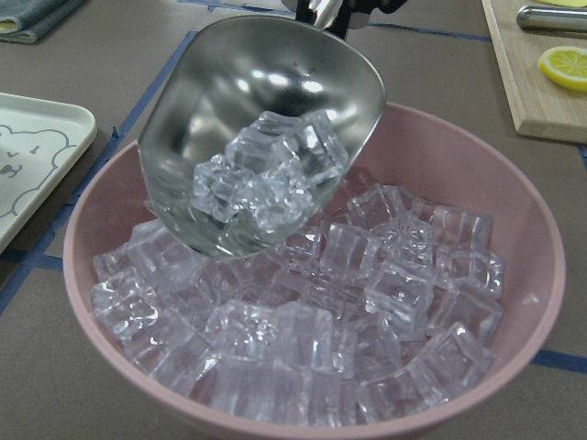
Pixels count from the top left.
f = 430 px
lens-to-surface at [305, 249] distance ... 22.4 cm
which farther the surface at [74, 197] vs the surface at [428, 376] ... the surface at [74, 197]
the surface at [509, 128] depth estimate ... 39.0 cm
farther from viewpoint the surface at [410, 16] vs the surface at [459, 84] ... the surface at [410, 16]
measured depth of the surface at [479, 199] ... 22.9 cm
